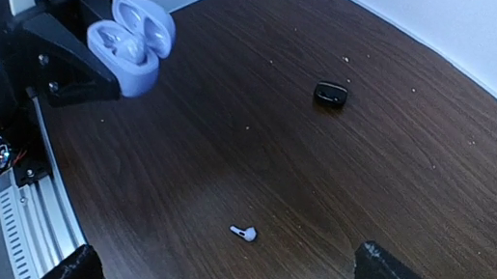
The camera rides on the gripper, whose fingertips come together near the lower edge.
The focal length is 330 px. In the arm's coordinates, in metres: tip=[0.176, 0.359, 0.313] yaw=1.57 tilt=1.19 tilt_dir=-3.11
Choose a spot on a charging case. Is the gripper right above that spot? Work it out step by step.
Charging case: pixel (139, 16)
Spot straight below the gripper: below the picture
Gap right in the picture ≈ -0.042 m
Gap up in the picture ≈ 0.118 m
Picture right, in the arm's axes = (cos(yaw), sin(yaw)) = (cos(1.57), sin(1.57)) = (0.001, 1.000)
Picture up, in the arm's axes = (-sin(yaw), cos(yaw)) = (-1.000, 0.001)
Move = gap right × picture right + gap up × picture up = -0.042 × (0.001, 1.000) + 0.118 × (-1.000, 0.001) = (-0.118, -0.042) m
Goal = tip + move = (0.176, 0.359) + (-0.118, -0.042) = (0.058, 0.317) m
Distance to move = √((-0.118)² + (-0.042)²) = 0.125 m
Lined up (within 0.02 m)? 0.125 ≥ 0.02, so no
